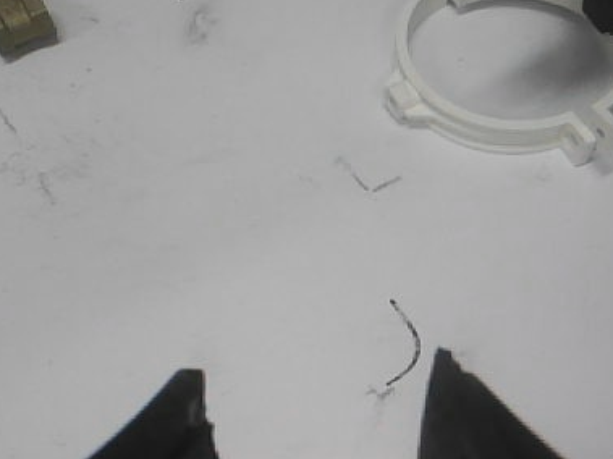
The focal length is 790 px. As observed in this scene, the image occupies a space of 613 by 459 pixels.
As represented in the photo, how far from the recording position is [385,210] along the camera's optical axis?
0.39 m

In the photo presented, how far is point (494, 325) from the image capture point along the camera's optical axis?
1.161 ft

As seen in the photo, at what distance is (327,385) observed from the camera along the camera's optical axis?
0.34 metres

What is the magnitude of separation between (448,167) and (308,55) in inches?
4.19

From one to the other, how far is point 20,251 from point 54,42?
0.14 metres

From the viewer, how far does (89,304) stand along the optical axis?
0.37 metres

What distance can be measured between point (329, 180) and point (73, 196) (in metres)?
0.13

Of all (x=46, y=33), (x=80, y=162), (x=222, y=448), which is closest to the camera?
(x=222, y=448)

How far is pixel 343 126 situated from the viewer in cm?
41.8

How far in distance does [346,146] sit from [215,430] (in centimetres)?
16.1

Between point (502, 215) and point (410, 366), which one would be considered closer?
point (410, 366)

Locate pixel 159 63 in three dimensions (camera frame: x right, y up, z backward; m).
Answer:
(-0.082, 0.092, -0.446)

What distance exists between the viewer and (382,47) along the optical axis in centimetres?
44.7

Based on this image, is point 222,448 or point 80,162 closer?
point 222,448

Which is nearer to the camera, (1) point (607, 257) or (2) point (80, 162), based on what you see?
(1) point (607, 257)

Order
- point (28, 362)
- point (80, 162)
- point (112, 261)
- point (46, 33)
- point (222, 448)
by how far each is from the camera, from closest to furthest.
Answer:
1. point (222, 448)
2. point (28, 362)
3. point (112, 261)
4. point (80, 162)
5. point (46, 33)

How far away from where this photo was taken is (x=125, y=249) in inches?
15.08

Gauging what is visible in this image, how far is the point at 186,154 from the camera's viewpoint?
0.41 metres

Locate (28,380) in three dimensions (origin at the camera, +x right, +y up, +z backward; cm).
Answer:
(-12.1, -6.6, -34.9)

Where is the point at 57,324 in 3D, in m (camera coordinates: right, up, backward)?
(-0.113, -0.043, -0.363)

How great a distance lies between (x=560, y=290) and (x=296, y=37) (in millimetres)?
205

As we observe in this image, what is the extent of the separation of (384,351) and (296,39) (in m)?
0.20

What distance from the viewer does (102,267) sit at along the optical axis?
0.38 metres
